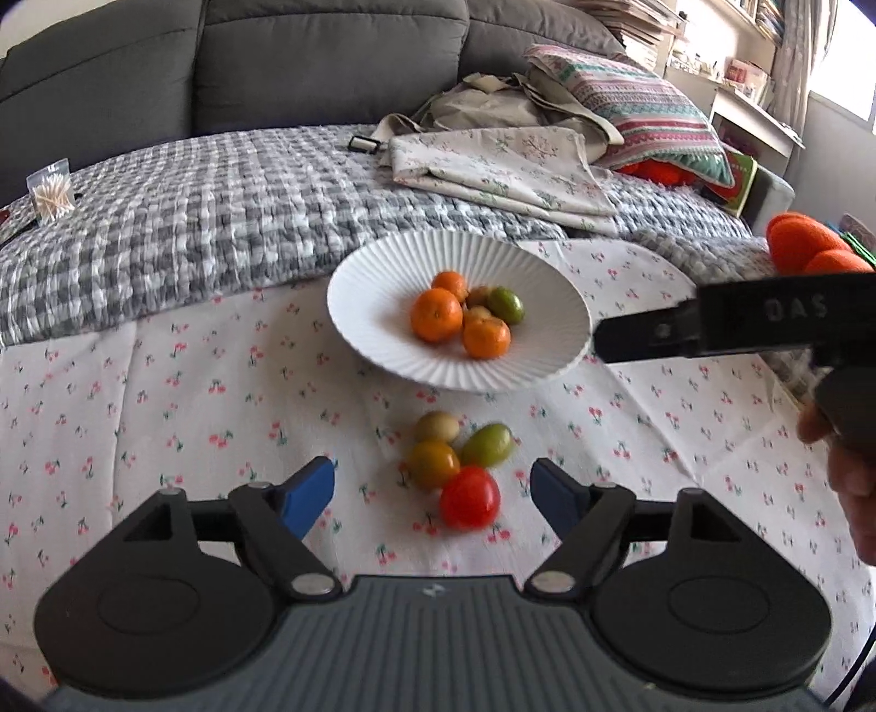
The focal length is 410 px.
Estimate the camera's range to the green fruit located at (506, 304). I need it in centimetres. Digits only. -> 33.1
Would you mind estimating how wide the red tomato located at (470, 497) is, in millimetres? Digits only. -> 35
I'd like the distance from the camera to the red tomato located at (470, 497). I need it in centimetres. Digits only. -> 21.7
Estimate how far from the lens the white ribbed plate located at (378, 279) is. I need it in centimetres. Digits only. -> 35.5
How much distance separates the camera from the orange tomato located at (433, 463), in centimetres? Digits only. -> 23.8
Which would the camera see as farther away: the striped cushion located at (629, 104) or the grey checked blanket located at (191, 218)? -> striped cushion
